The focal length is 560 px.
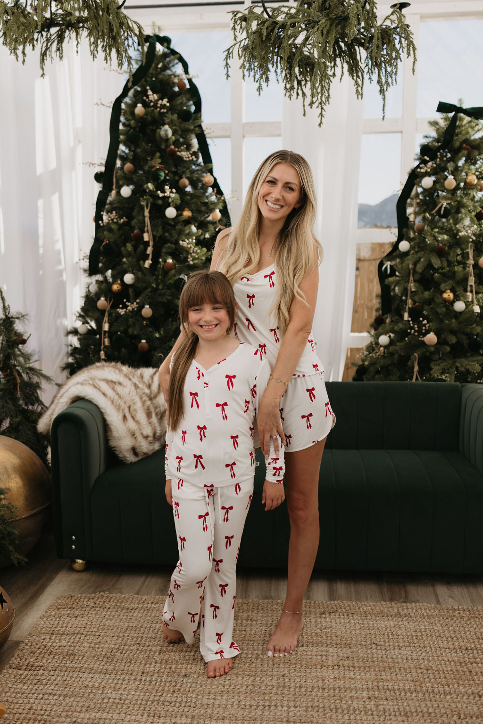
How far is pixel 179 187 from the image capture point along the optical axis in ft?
10.9

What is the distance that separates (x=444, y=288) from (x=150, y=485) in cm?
203

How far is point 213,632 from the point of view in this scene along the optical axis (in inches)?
69.4

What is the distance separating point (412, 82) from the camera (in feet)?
12.6

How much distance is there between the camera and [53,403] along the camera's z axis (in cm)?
266

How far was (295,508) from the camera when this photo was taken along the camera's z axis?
1.83m

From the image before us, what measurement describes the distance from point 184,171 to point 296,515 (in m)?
2.26

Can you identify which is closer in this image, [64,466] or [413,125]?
[64,466]

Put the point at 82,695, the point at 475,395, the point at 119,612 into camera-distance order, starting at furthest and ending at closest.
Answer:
the point at 475,395, the point at 119,612, the point at 82,695

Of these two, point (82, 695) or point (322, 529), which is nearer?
point (82, 695)

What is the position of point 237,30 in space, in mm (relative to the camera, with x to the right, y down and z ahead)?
(-24, -1977, 3354)

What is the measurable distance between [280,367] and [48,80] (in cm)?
298

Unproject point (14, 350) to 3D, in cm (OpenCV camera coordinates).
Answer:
(-112, -6, 278)

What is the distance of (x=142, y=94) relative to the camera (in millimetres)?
3240

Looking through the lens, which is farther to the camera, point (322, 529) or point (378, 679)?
point (322, 529)

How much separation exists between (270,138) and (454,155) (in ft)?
4.51

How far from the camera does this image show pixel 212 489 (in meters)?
1.64

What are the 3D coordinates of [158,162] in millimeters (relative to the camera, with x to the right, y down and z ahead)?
(-472, -1141, 3205)

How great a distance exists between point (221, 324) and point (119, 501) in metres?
1.04

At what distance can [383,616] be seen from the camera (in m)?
2.03

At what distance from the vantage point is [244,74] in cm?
191

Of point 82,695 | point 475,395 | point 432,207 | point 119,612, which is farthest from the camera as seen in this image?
point 432,207

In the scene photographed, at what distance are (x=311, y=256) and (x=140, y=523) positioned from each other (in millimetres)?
1292
